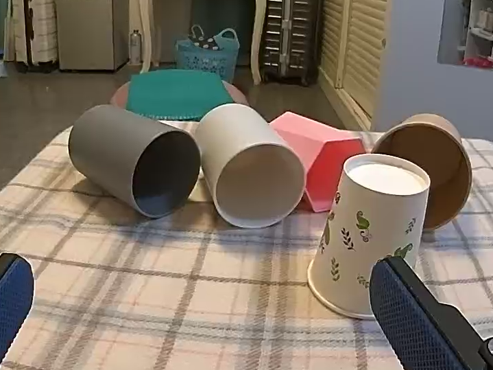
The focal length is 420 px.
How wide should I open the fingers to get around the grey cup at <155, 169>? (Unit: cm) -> 6.4 centimetres
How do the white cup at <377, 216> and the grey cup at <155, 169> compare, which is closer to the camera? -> The white cup
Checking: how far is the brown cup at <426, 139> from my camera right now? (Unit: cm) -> 33.7 centimetres
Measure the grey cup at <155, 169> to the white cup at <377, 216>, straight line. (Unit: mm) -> 204 millimetres
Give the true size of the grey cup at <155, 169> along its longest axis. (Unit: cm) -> 11.3 centimetres
